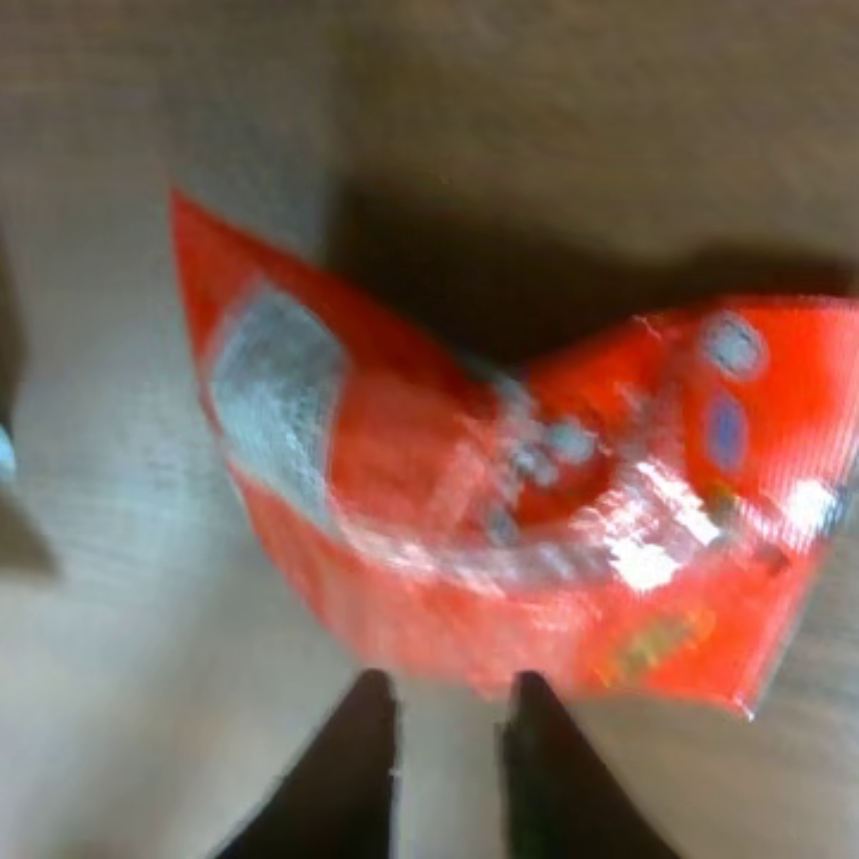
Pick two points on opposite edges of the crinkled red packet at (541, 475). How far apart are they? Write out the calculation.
Physical span ~ 12.9 cm
Endpoints: (214, 426), (839, 521)
Apparent span = sqrt((839 - 214)**2 + (521 - 426)**2) = 632 px
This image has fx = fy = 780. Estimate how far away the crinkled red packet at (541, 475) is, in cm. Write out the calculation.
Distance = focal length * physical span / apparent span = 780 * 12.9 / 632 = 15.9 cm
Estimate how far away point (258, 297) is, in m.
0.152
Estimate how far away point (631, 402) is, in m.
0.149
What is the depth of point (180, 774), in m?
0.342
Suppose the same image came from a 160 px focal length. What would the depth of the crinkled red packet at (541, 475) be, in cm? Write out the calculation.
Distance = focal length * physical span / apparent span = 160 * 12.9 / 632 = 3.3 cm
